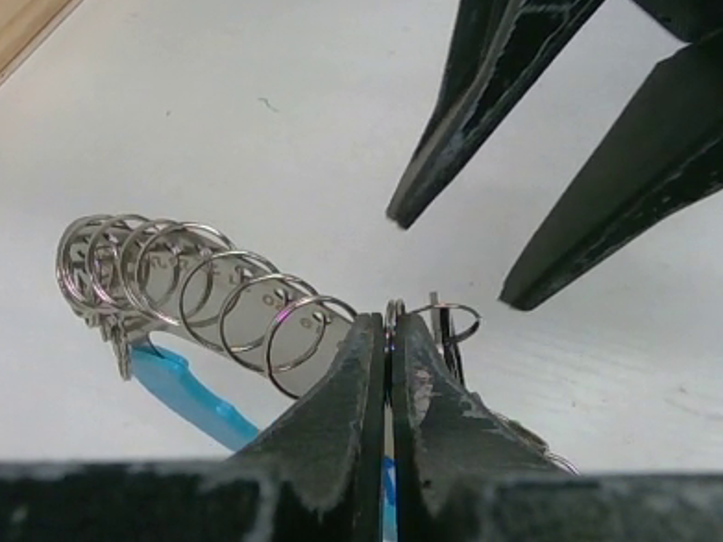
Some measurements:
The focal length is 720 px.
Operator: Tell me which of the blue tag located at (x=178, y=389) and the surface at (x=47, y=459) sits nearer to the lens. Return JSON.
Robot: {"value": "blue tag located at (x=178, y=389)"}
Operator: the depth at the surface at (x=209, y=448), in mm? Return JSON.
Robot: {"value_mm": 293}
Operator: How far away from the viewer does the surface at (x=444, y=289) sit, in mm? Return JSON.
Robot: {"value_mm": 328}
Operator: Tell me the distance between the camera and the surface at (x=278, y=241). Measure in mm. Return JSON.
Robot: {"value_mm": 354}
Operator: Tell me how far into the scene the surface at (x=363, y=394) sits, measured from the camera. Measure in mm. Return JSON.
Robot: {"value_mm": 100}
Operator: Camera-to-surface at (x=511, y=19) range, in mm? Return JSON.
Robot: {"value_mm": 122}
